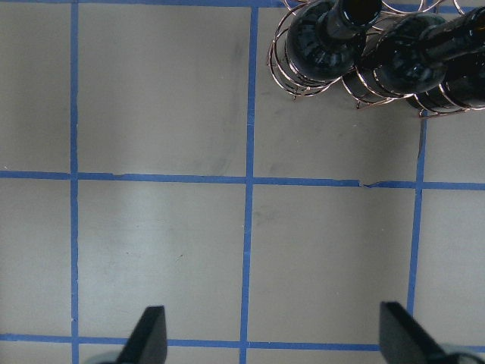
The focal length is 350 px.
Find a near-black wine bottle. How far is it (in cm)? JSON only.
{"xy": [326, 38], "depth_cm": 28.1}
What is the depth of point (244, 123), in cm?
48.1
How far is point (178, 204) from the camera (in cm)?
49.0
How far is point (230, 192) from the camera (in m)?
0.49
